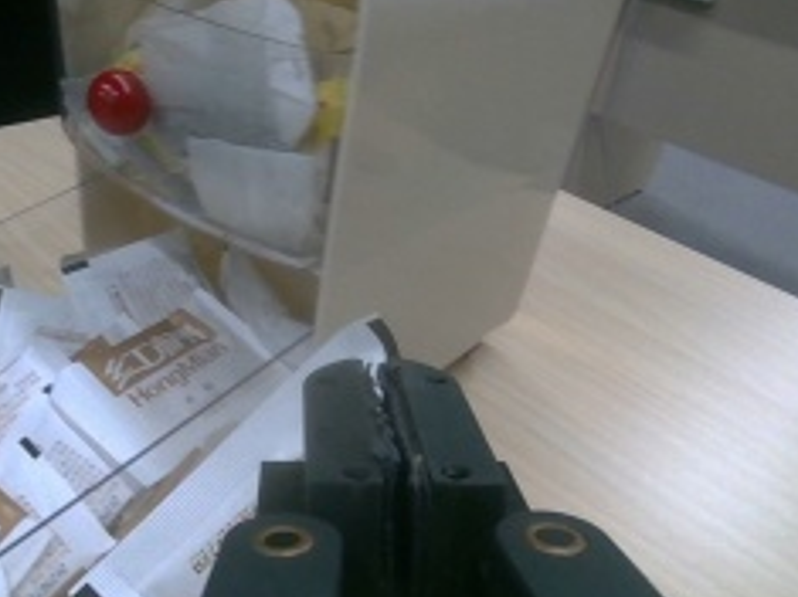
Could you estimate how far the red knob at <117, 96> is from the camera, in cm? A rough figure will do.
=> 20 centimetres
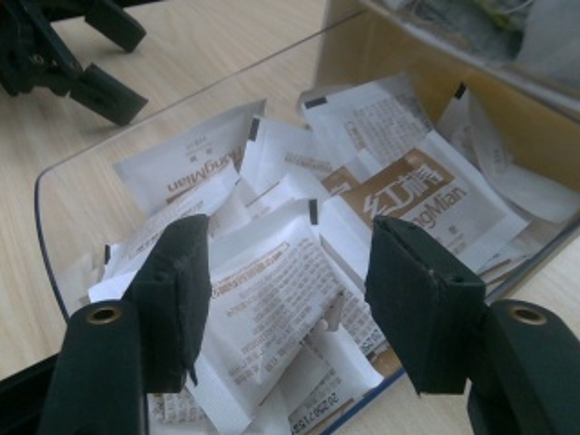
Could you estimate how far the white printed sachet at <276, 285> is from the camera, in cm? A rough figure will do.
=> 12 centimetres
